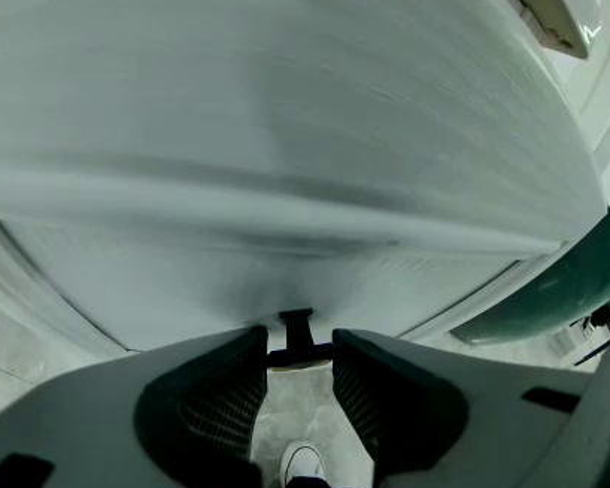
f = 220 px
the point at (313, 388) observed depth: 53.6cm
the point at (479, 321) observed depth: 65.5cm
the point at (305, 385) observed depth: 53.4cm
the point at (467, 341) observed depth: 78.4cm
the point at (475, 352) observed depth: 80.3cm
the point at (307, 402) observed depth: 51.2cm
